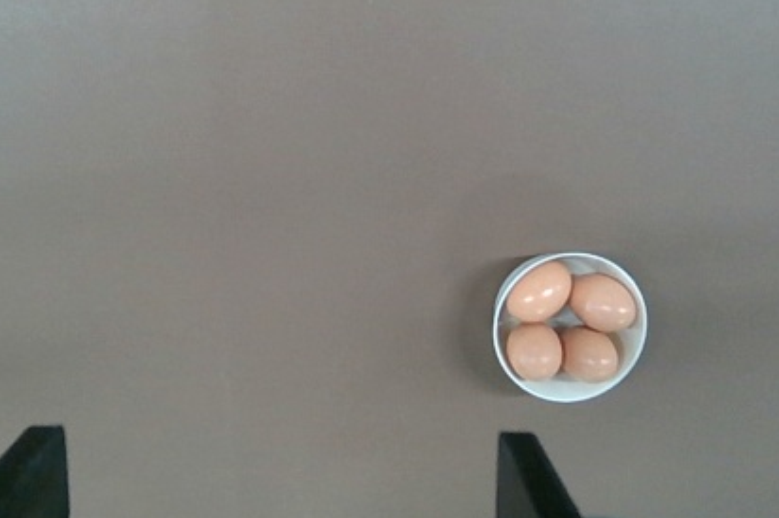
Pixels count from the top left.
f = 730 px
- Relative to the gripper, how far over to the left or right is the topmost egg at pixel (541, 292)? Use a full sentence.
- The side offset from the fingertips to the topmost egg at pixel (541, 292) works out to 17.1 centimeters to the right.
- Relative to the gripper, how far over to the left or right is the smooth orange-tan egg at pixel (532, 346)? Use a full sentence.
- The left/right displacement of the smooth orange-tan egg at pixel (532, 346) relative to the tool tip is 16.5 centimeters to the right.
- How far must I push the gripper forward so the fingertips line up with the topmost egg at pixel (541, 292)? Use a full sentence.
- In the pointing direction, the distance still to close between the jaws and the topmost egg at pixel (541, 292) is 39.1 centimeters.
